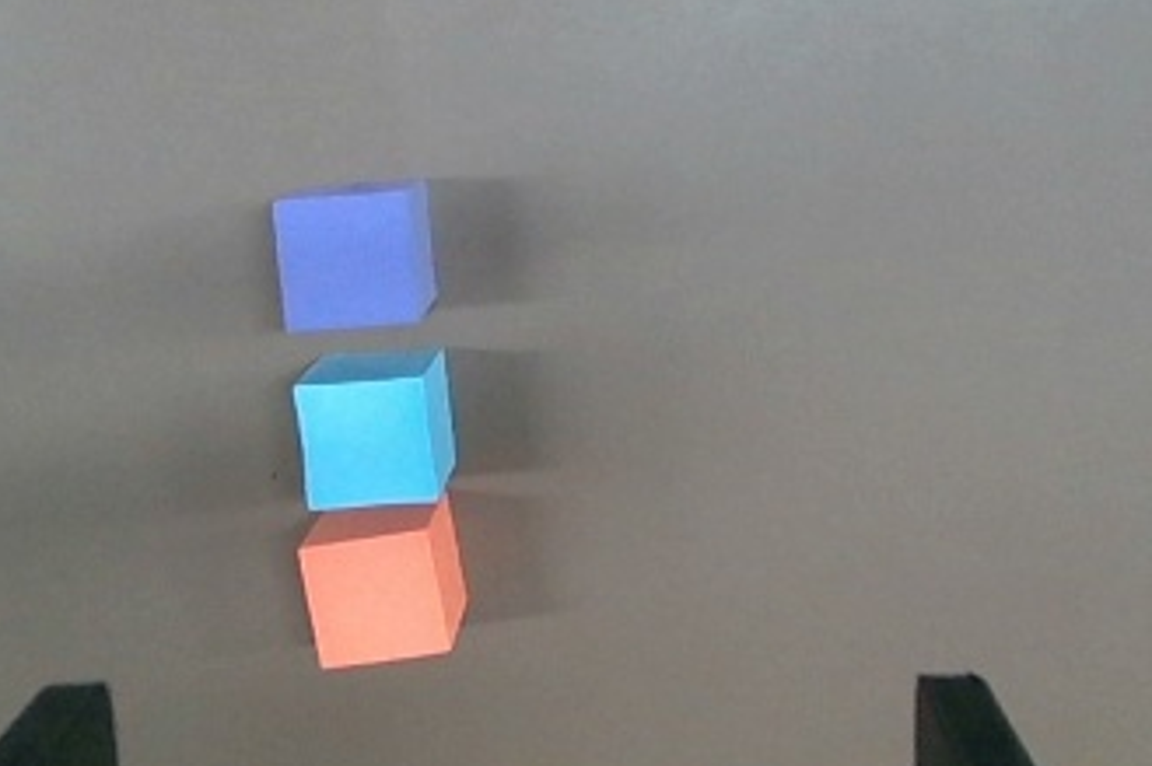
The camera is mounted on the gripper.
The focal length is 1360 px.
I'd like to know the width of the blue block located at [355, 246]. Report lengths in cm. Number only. 6.9
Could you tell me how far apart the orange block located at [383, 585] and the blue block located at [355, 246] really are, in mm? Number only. 160
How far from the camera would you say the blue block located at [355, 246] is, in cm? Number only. 61.0
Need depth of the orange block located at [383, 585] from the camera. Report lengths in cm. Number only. 62.9
